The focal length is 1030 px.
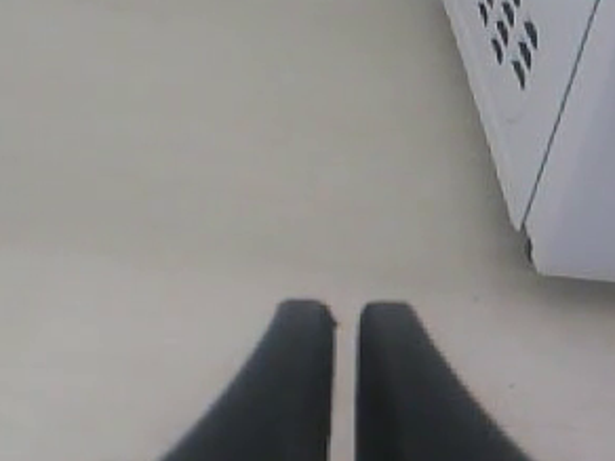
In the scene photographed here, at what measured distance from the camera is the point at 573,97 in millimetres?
366

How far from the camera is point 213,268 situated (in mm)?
409

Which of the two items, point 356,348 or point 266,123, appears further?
point 266,123

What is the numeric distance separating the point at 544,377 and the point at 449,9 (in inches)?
9.72

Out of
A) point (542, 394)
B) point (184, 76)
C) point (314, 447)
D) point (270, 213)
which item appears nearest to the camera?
point (314, 447)

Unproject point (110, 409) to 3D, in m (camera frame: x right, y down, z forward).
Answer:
(-0.063, 0.057, 0.348)

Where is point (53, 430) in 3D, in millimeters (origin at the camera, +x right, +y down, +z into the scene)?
(-79, 62, 338)

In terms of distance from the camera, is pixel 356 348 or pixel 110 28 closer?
pixel 356 348

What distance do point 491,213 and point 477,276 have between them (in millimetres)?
47

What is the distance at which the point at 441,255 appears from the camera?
433mm

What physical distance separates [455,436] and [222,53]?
479mm

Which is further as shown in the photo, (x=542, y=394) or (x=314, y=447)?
(x=542, y=394)

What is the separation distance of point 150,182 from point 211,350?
0.103 metres

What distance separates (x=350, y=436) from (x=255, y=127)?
0.395 meters

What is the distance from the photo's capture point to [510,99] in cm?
43.5

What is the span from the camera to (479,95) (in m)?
0.483

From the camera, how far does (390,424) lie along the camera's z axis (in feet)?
0.281

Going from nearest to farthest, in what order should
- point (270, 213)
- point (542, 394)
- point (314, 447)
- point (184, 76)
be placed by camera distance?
point (314, 447)
point (542, 394)
point (270, 213)
point (184, 76)

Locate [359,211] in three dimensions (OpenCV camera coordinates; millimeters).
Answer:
(22, -8, 450)

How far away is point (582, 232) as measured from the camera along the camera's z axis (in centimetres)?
37.9

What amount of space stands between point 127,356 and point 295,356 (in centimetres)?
27.6

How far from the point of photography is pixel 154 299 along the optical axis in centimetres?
39.1

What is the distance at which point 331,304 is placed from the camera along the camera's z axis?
1.309ft
